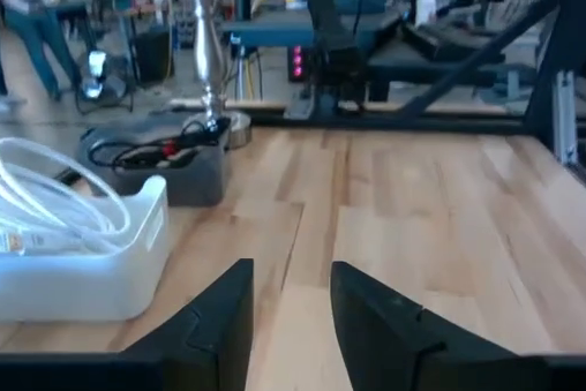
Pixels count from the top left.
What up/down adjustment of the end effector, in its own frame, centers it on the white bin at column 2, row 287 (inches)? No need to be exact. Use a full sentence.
The up/down move of the end effector in its own frame that lines it up with the white bin at column 2, row 287 is 4in down.
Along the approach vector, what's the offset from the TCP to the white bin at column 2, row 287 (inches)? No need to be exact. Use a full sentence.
For the fingertips to be even with the white bin at column 2, row 287, the arm must advance 7in.
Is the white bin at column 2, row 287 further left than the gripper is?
yes
